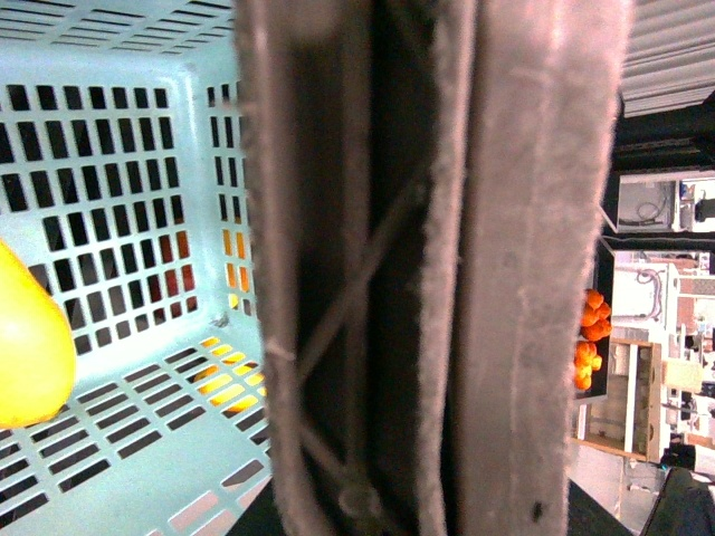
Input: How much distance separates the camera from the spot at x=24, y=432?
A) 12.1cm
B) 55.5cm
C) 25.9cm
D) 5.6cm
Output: C) 25.9cm
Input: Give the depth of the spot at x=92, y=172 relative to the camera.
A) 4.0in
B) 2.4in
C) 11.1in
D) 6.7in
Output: C) 11.1in
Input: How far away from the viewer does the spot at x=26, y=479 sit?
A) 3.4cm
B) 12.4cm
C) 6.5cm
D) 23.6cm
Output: D) 23.6cm
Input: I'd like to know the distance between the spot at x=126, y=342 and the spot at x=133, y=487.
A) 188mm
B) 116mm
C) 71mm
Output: B) 116mm
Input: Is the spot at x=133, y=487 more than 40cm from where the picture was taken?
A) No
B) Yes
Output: A) No
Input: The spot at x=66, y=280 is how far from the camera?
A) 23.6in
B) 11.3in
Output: B) 11.3in
